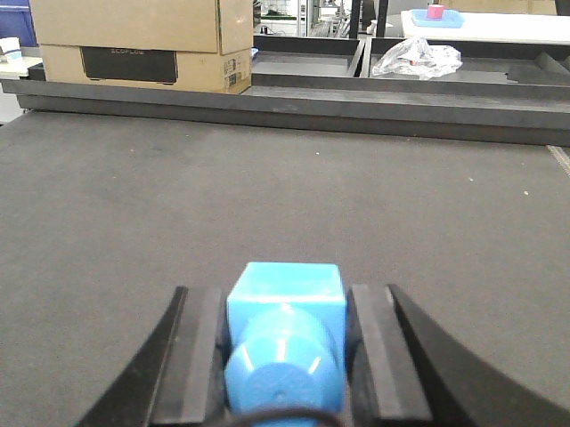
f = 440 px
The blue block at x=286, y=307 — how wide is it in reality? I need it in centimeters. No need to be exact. 3 cm
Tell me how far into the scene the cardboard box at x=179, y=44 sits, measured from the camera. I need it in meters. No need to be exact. 0.97 m
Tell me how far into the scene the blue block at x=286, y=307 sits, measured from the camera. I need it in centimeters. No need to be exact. 11 cm
